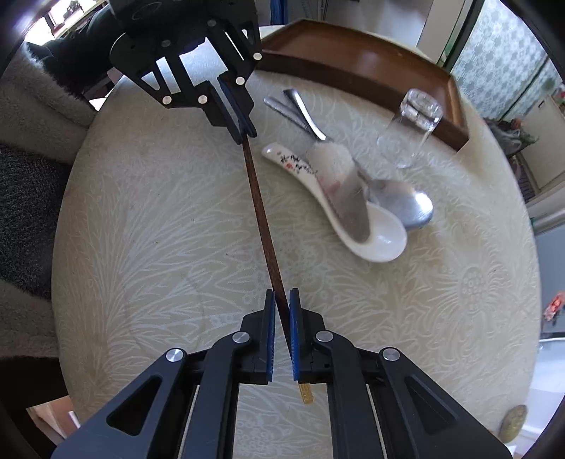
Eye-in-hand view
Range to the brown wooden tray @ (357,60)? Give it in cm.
About 20.1 centimetres
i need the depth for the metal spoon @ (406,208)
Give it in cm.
About 13.6 centimetres
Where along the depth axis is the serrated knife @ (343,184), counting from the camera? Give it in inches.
About 5.9 inches
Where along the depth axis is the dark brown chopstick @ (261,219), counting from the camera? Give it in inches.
About 5.8 inches
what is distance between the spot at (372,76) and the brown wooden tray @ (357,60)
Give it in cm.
About 4.1 centimetres
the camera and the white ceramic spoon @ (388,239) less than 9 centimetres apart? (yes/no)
No
